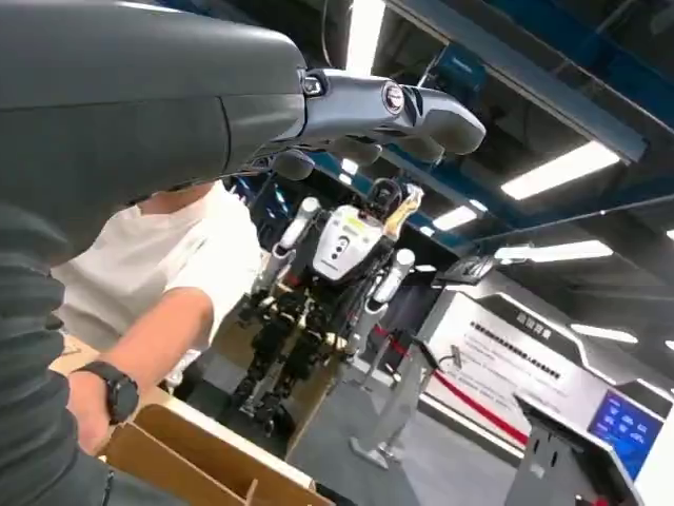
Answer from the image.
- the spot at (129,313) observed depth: 3.0 feet.
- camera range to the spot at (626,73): 6.5 feet.
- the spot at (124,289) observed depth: 2.9 feet.
